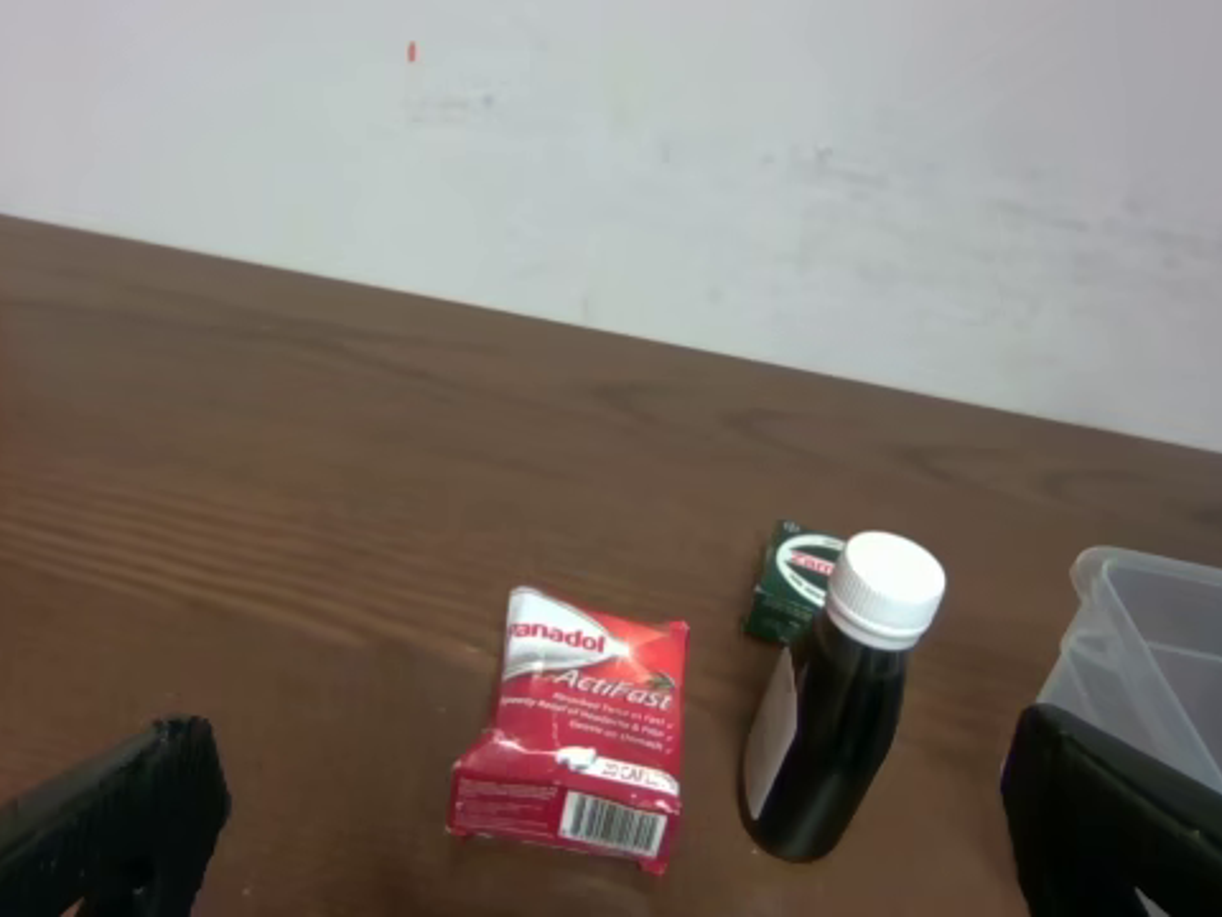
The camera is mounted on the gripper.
- If the robot turned its wrist camera as little as possible so that the dark bottle at (x=833, y=696) just slipped out of view, would it turn right or left?
= left
- If you stood in front of the camera looking at it, would the green Zam-Buk box at (x=800, y=556) be on your right?
= no
